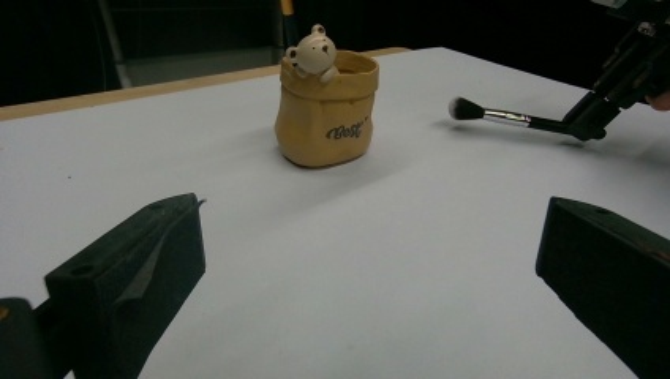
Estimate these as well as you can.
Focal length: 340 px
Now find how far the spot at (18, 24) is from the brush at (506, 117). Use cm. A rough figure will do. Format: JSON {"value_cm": 162}
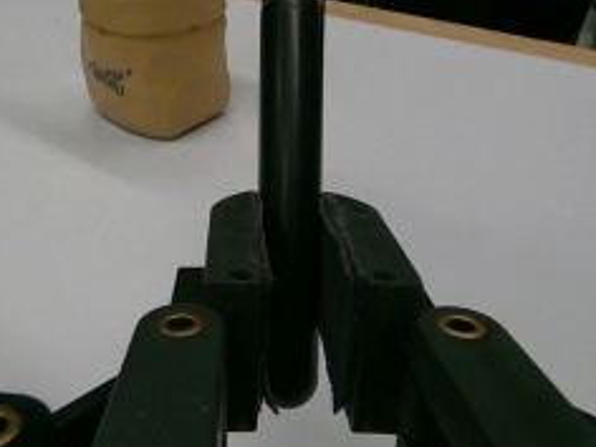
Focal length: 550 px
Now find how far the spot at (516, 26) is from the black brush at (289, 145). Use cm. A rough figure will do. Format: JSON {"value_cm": 180}
